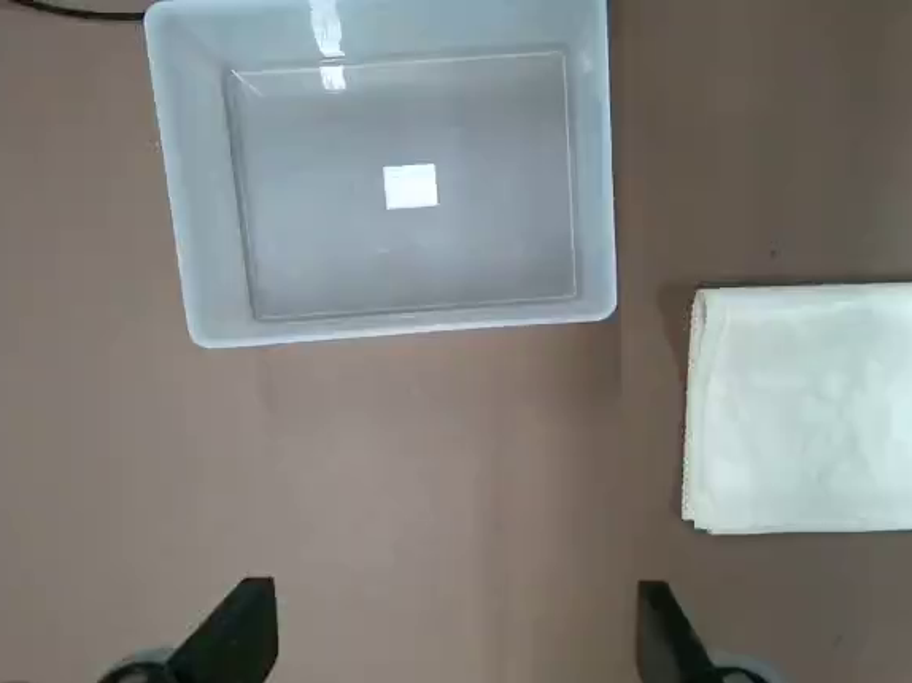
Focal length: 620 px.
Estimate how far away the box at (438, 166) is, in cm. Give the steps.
Physical size ≈ 32.3 cm
Opposite edges: (167, 175), (610, 161)
Apparent size = sqrt((610 - 167)^2 + (175 - 161)^2) = 443 px
Depth = focal length * physical size / apparent size = 620 * 32.3 / 443 = 45.2 cm
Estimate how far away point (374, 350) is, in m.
0.564
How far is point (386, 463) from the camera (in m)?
0.579
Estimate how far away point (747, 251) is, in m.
0.556
